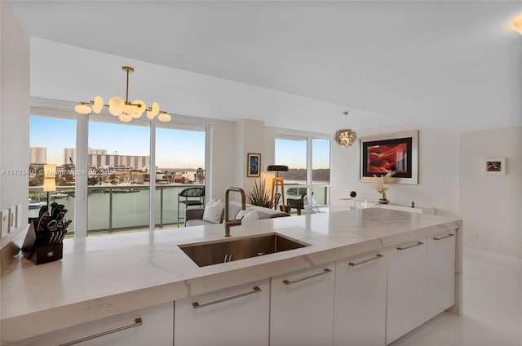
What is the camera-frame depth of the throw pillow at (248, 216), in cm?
336.5
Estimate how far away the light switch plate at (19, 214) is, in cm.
127.8
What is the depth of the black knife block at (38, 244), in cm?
112.7
